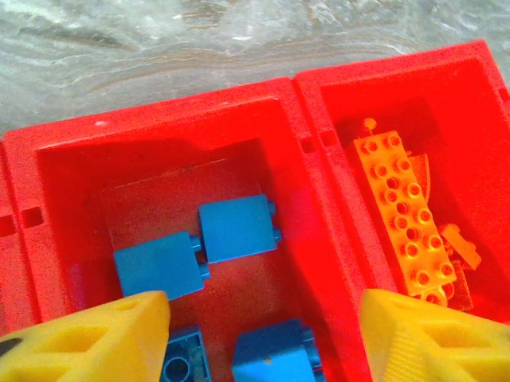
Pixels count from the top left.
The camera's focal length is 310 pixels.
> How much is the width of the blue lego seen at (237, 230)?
Roughly 3.8cm
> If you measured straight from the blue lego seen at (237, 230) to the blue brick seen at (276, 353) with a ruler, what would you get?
Roughly 6.5cm
